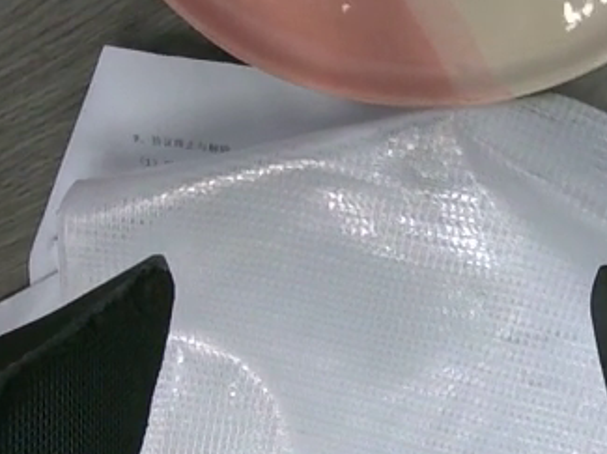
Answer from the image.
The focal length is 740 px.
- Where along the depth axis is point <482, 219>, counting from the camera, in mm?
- 221 millimeters
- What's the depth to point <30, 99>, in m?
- 0.259 meters
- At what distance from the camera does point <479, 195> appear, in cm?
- 22.0 centimeters
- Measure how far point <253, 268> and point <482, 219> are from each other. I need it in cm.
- 7.6 centimeters
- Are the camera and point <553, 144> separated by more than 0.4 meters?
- No
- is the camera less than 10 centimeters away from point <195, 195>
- No
